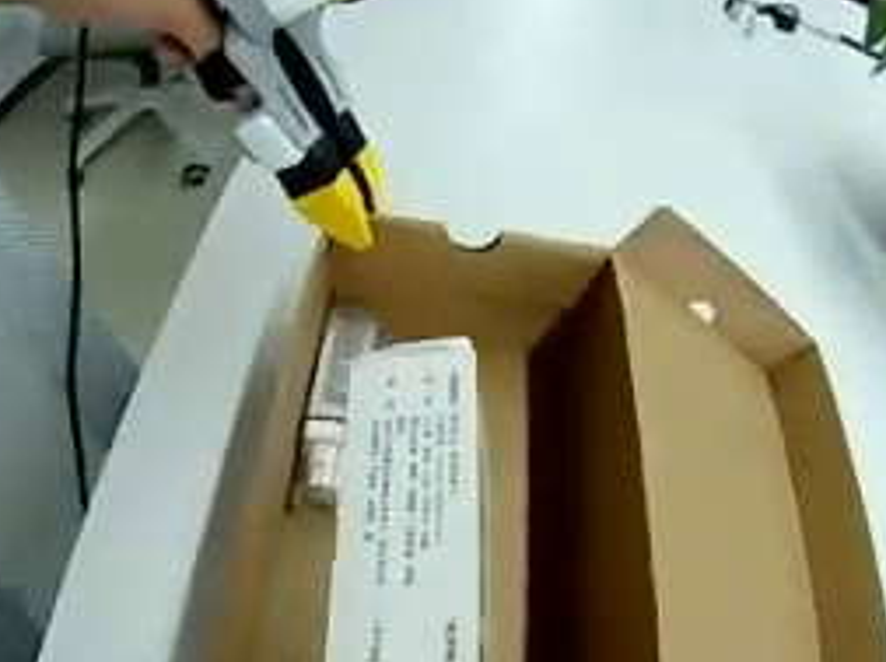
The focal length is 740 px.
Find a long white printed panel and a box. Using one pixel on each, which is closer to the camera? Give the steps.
Long white printed panel: pixel (400, 625), depth ≈ 12.5 cm
Box: pixel (709, 555), depth ≈ 29.4 cm
Compare the depths: 12.5 < 29.4
Closer: long white printed panel
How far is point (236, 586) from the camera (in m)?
0.258
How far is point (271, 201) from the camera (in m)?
0.516
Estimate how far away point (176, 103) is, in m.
1.871
